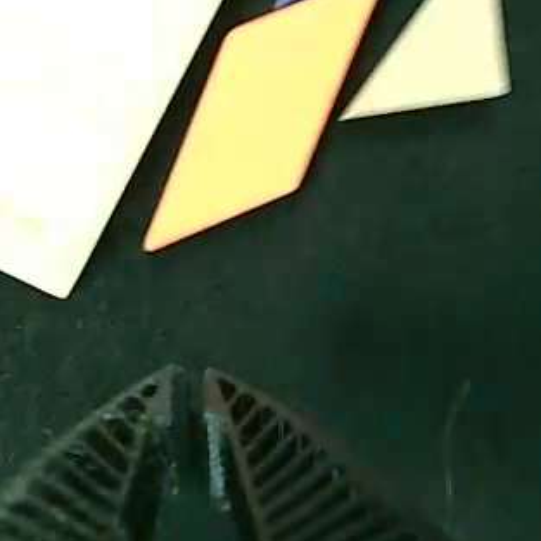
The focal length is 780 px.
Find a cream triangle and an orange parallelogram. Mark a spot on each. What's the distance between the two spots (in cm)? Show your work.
Cream triangle: pixel (445, 50), depth: about 17.1 cm
Orange parallelogram: pixel (267, 113), depth: about 16.8 cm
Offset in the image plane: about 4.1 cm
Depth offset = 17.1 - 16.8 = 0.3 cm
Distance = sqrt(offset in the image plane^2 + depth offset^2) = sqrt(4.1^2 + 0.3^2) = 4.1 cm
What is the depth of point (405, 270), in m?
0.184
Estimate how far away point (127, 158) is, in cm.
16.7
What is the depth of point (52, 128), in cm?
16.5
